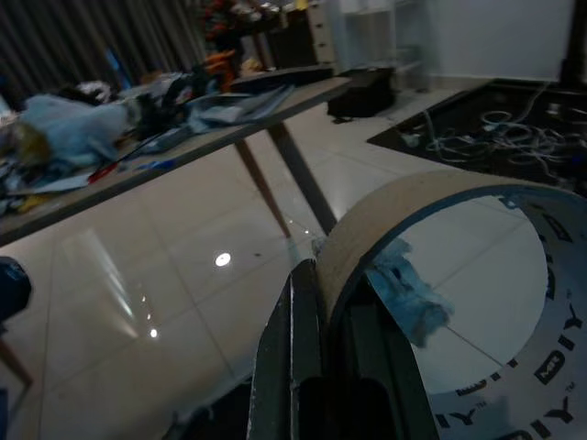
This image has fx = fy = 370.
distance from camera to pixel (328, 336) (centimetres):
7
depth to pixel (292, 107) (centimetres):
71
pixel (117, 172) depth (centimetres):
68
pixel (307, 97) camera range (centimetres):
72
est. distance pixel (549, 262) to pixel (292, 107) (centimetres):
64
